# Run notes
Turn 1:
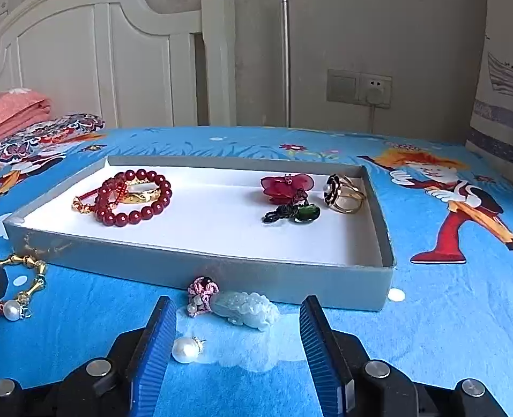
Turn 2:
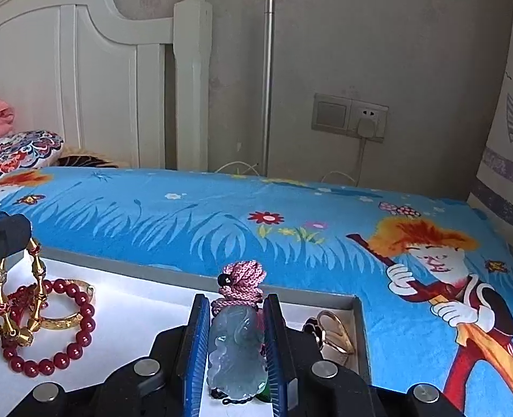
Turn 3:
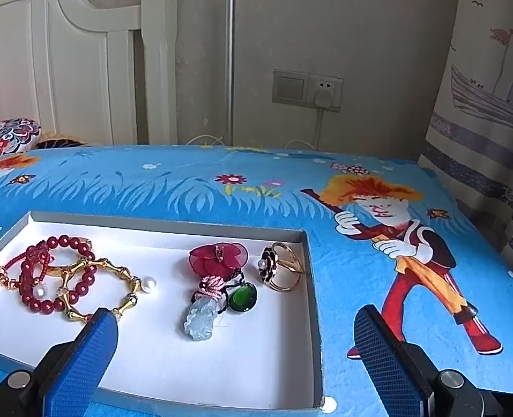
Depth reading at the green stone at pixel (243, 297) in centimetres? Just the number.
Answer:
24.9
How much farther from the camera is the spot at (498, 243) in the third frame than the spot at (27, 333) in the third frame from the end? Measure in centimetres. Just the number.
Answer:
30.5
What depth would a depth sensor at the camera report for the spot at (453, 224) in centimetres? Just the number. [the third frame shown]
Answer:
38.6
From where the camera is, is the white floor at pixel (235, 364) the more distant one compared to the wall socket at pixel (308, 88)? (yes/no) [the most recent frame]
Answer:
no
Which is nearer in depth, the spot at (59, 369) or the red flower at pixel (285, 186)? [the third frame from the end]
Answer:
spot at (59, 369)
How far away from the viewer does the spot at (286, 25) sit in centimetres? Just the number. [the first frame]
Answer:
71.7
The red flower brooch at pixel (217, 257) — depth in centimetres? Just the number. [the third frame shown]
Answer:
26.4
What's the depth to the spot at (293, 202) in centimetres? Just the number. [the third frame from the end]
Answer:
28.1
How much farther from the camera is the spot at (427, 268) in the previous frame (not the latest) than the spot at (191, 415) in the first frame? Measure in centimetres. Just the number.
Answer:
18.4
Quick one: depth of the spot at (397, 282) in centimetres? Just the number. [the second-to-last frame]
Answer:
28.6
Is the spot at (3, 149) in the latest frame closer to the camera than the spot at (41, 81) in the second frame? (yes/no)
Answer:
yes
